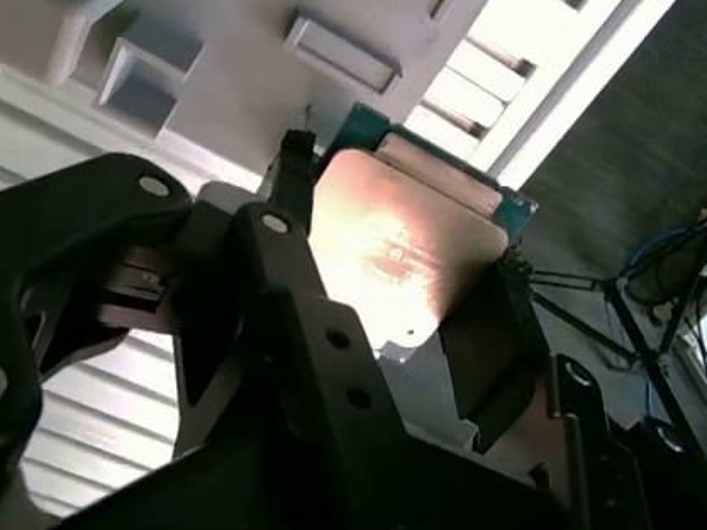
Question: Which one is closer up, the point at (317, 309) or the point at (643, 295)?
Answer: The point at (317, 309).

Question: Which one is closer up, the point at (662, 371) or the point at (197, 17)?
Answer: The point at (197, 17).

Question: Which one is closer up, the point at (409, 322) or the point at (658, 332)?
Answer: The point at (409, 322).

